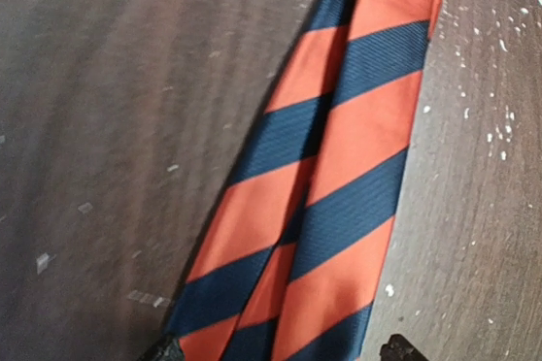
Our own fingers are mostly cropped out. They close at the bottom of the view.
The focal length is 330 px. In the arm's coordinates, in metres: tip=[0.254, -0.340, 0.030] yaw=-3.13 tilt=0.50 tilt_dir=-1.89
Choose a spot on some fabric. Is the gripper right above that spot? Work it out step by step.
Fabric: pixel (269, 317)
Going straight down, the gripper lands at: (278, 342)
Offset right in the image ≈ -0.002 m
Offset up in the image ≈ 0.008 m
Image right, in the arm's axes = (cos(yaw), sin(yaw)) = (cos(-3.13), sin(-3.13)) = (-1.000, -0.012)
Image up, in the arm's axes = (-sin(yaw), cos(yaw)) = (0.012, -1.000)
Move = offset right × image right + offset up × image up = -0.002 × (-1.000, -0.012) + 0.008 × (0.012, -1.000) = (0.002, -0.008) m
New position = tip + move = (0.254, -0.340) + (0.002, -0.008) = (0.256, -0.348) m
Distance to move = √(0.002² + (-0.008)²) = 0.008 m
Lined up (within 0.02 m)? 0.008 < 0.02, so yes
